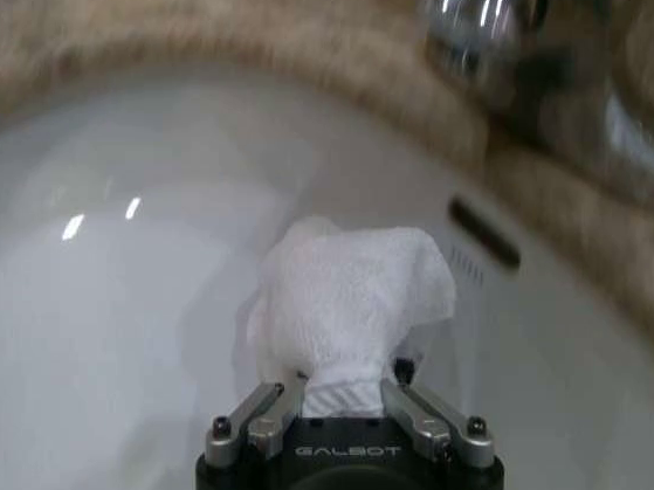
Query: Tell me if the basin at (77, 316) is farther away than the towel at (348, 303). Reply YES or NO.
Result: YES.
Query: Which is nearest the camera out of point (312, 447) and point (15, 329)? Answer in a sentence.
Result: It looks like point (312, 447) is nearer.
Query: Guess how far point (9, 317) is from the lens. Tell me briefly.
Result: Roughly 23.2 centimetres from the viewpoint.
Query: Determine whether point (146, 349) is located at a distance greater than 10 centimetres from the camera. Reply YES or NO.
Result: YES.
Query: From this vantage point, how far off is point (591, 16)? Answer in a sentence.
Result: The depth is 15.8 centimetres.
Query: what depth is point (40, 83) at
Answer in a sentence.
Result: I'd estimate 24.3 centimetres.
